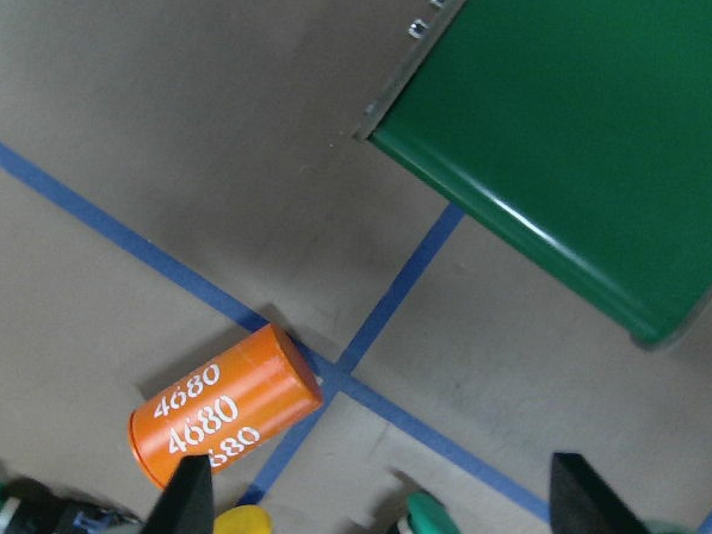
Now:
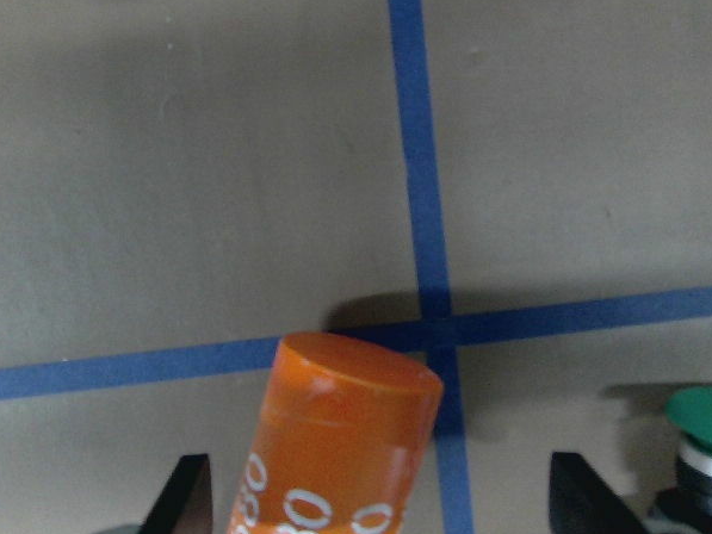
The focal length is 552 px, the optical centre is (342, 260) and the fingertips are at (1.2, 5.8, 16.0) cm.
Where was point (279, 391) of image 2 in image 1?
[251, 346]
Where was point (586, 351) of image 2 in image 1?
[396, 440]
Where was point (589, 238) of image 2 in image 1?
[440, 390]
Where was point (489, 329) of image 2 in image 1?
[361, 394]
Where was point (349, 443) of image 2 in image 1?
[266, 394]
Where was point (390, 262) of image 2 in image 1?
[342, 326]
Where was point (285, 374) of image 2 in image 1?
[261, 342]
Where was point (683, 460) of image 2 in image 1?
[397, 526]
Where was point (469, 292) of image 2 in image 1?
[366, 370]
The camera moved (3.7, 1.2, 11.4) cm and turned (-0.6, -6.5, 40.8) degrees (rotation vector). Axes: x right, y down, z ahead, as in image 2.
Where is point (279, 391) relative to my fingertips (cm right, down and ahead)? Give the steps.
Match in image 1: (251, 346)
Lens distortion: small
With the camera's turn undone = (251, 346) rotated by (0.6, 6.5, -40.8) degrees = (385, 357)
Parallax in x = 385 - 279 = 106 px
Pixels from centre = 385 - 342 = 43 px
Depth = (focal length * move right - pixels from centre * move ahead) / parallax = (552 * 3.7 - 43 * 11.4) / 106 = (2042.4 - 490.2) / 106 = 1552.2 / 106 = 14.6 cm
Right of the camera = (x - centre x) * depth / focal length = (279 - 342) * 14.6 / 552 = -1.7 cm
Down from the camera = (y - centre y) * depth / focal length = (391 - 260) * 14.6 / 552 = 3.5 cm
From the fingertips = (right, down, depth) - fingertips = (-1.7, 3.5, 14.6) - (1.2, 5.8, 16.0) = (-2.9, -2.3, -1.4) cm
If I closed now, would that point be between the fingertips? no
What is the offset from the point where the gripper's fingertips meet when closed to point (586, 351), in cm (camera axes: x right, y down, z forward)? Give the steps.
Match in image 1: (396, 440)
Lens distortion: small
With the camera's turn undone = (396, 440) rotated by (0.6, 6.5, -40.8) degrees = (561, 336)
Parallax in x = 561 - 586 = -25 px
Pixels from centre = 561 - 342 = 219 px
Depth = (focal length * move right - pixels from centre * move ahead) / parallax = (552 * 3.7 - 219 * 11.4) / (-25) = (2042.4 - 2496.6) / (-25) = -454.2 / (-25) = 18.2 cm
Right of the camera = (x - centre x) * depth / focal length = (586 - 342) * 18.2 / 552 = 8.0 cm
Down from the camera = (y - centre y) * depth / focal length = (351 - 260) * 18.2 / 552 = 3.0 cm
From the fingertips = (right, down, depth) - fingertips = (8.0, 3.0, 18.2) - (1.2, 5.8, 16.0) = (6.8, -2.8, 2.2) cm
If I closed now, would that point be between the fingertips? no
